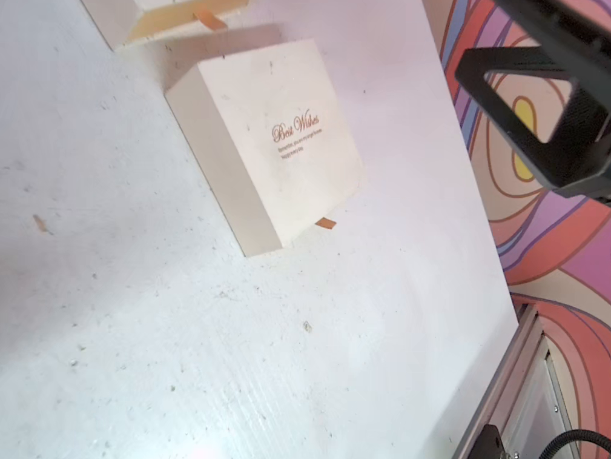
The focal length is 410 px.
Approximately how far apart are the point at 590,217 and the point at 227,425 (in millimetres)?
460

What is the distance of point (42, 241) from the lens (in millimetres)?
174

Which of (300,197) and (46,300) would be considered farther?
(300,197)

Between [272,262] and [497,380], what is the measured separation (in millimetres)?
322

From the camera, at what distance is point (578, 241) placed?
0.473 m

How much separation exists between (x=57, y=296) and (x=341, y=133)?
0.174 meters

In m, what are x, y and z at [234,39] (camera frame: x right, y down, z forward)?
(-0.043, -0.108, 0.263)

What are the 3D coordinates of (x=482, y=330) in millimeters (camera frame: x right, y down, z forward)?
(192, 102, 420)

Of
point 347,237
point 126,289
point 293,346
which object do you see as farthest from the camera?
point 347,237

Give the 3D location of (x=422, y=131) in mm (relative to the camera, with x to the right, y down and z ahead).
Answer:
(115, -88, 399)

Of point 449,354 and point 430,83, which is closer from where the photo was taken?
point 449,354

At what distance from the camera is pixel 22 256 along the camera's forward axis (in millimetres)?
169

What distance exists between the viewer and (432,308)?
361mm

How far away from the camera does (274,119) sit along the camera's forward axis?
0.737 ft

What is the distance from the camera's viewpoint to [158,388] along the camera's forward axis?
0.630ft

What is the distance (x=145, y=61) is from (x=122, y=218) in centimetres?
7.9

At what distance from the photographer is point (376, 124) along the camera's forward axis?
1.147 feet

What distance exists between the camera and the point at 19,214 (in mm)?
171

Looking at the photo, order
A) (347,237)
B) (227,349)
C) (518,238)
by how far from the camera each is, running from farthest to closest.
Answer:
(518,238)
(347,237)
(227,349)

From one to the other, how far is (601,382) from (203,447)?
0.554m

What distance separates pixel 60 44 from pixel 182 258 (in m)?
0.103

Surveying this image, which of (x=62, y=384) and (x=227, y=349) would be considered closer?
(x=62, y=384)

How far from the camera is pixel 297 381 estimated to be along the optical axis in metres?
0.246
